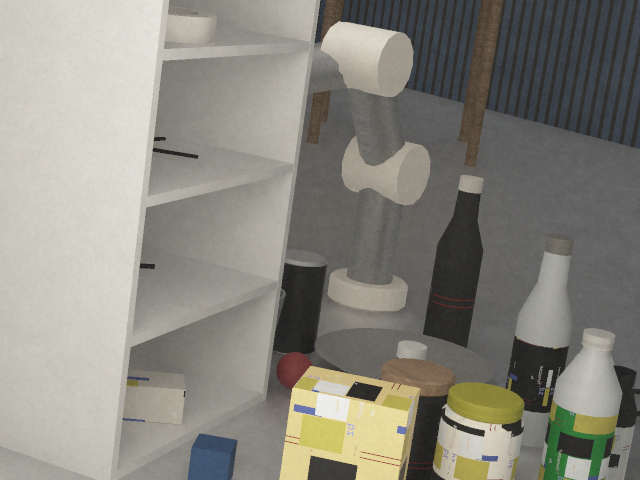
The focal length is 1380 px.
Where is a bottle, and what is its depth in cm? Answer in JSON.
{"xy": [583, 414], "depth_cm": 130.6}
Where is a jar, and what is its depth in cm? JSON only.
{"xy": [479, 434], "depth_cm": 122.2}
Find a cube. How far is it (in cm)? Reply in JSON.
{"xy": [212, 458], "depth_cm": 128.2}
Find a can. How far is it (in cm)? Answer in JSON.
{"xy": [300, 302], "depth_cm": 168.0}
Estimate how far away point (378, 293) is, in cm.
193.4
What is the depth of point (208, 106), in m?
1.50
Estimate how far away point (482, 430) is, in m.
1.22
